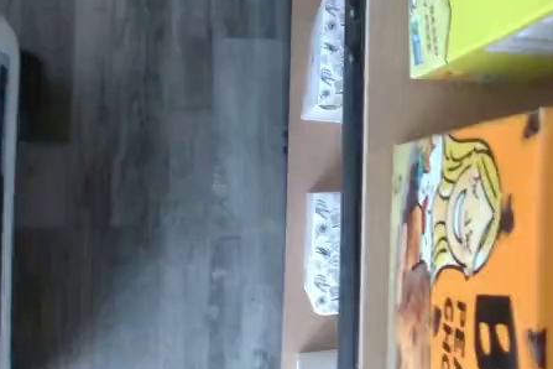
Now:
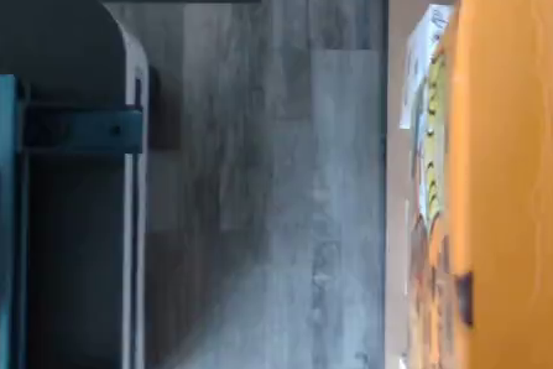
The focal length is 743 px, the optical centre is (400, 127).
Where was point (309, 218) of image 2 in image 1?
[208, 212]
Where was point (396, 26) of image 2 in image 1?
[299, 17]
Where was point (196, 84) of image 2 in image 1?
[87, 72]
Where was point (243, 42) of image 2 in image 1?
[139, 29]
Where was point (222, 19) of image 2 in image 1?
[116, 4]
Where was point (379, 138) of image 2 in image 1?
[282, 130]
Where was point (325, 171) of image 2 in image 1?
[226, 164]
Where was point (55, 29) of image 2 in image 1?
out of view
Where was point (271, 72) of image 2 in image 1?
[169, 61]
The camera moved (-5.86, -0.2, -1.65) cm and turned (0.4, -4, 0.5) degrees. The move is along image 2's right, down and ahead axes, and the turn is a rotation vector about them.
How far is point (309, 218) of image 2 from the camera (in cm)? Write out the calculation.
Same point in image 1: (208, 212)
Lens distortion: small
Without the rotation = (208, 212) rotated by (-0.4, 4, -0.5) degrees = (263, 217)
Shift in x = 263 - 309 = -46 px
Pixels from centre = 263 - 400 = -137 px
Depth = (focal length * move right - pixels from centre * move ahead) / shift = (743 * (-5.86) - (-137) * (-1.65)) / (-46) = (-4353.98 - 226.05) / (-46) = -4580.03 / (-46) = 99.6 cm
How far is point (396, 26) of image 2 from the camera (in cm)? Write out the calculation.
Same point in image 1: (299, 17)
Lens distortion: small
Without the rotation = (299, 17) rotated by (-0.4, 4, -0.5) degrees = (351, 24)
Shift in x = 351 - 396 = -45 px
Pixels from centre = 351 - 400 = -49 px
Depth = (focal length * move right - pixels from centre * move ahead) / shift = (743 * (-5.86) - (-49) * (-1.65)) / (-45) = (-4353.98 - 80.85) / (-45) = -4434.83 / (-45) = 98.6 cm
